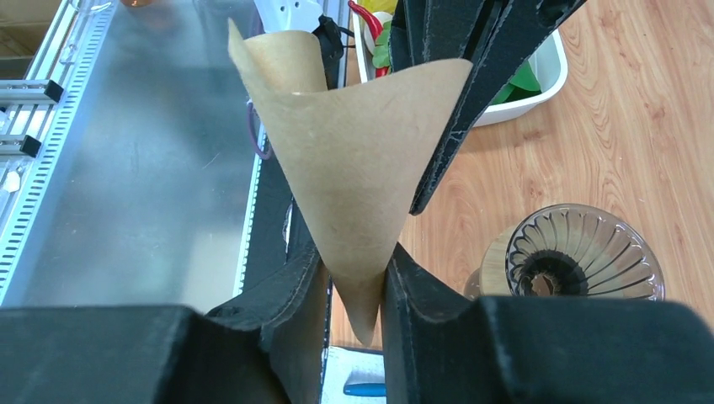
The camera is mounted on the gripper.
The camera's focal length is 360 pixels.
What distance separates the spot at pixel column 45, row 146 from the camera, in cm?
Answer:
Somewhere near 59.9 cm.
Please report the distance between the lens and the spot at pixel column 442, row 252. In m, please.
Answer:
Approximately 0.477 m.
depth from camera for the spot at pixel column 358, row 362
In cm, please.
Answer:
Close to 41.0 cm.
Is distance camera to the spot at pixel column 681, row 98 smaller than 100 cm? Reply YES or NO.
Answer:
YES
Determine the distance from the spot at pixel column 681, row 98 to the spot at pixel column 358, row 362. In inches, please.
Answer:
About 23.3 in, straight-line.
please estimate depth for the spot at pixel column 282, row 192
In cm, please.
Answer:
Roughly 52.5 cm.
